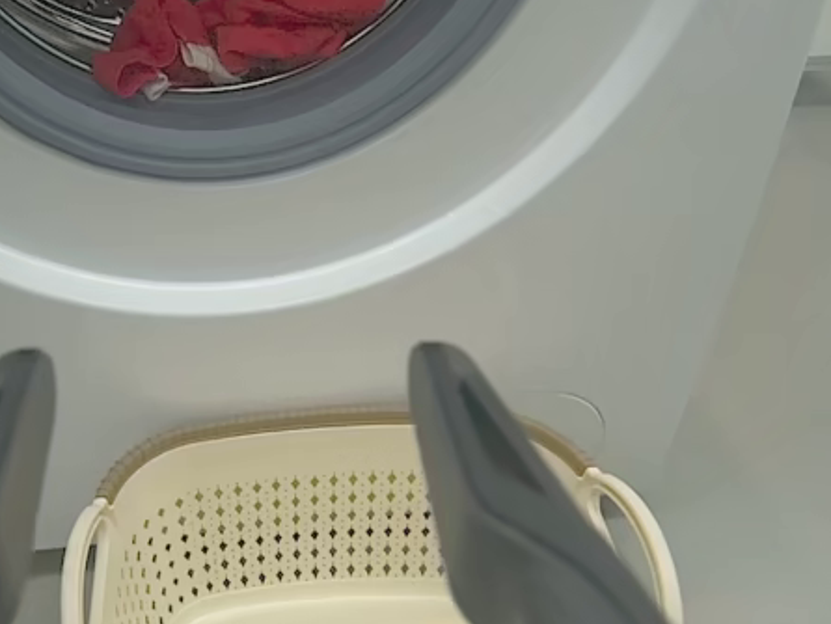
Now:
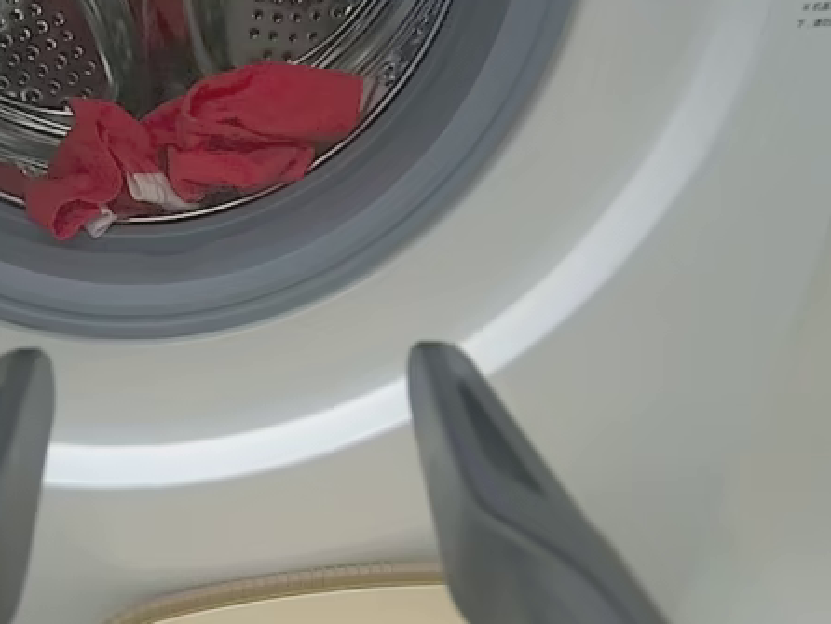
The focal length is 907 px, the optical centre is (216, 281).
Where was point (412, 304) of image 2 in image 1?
[422, 164]
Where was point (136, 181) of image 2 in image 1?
[189, 50]
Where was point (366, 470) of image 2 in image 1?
[370, 313]
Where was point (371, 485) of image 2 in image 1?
[374, 329]
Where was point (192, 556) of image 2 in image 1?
[223, 386]
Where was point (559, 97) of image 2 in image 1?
out of view
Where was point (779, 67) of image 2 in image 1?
out of view
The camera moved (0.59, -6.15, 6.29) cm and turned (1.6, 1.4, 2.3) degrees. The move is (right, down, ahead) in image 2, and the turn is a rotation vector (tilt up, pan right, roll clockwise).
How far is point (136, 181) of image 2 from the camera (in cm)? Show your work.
Match in image 1: (189, 50)
Lens distortion: small
With the camera's turn undone = (189, 50) rotated by (-1.6, -1.4, -2.3) degrees = (158, 78)
Parallax in y = 78 − 181 = -103 px
Pixels from centre = 78 − 281 = -203 px
Depth = (focal length × move down − pixels from centre × move ahead) ÷ parallax = (907 × (-6.15) − (-203) × 6.29) ÷ (-103) = (-5578.05 − (-1276.87)) ÷ (-103) = -4301.18 ÷ (-103) = 41.8 cm
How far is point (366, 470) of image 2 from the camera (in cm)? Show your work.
Match in image 1: (370, 313)
Lens distortion: small
With the camera's turn undone = (370, 313) rotated by (-1.6, -1.4, -2.3) degrees = (349, 332)
Parallax in y = 332 − 470 = -138 px
Pixels from centre = 332 − 281 = 51 px
Depth = (focal length × move down − pixels from centre × move ahead) ÷ parallax = (907 × (-6.15) − 51 × 6.29) ÷ (-138) = (-5578.05 − 320.79) ÷ (-138) = -5898.84 ÷ (-138) = 42.7 cm
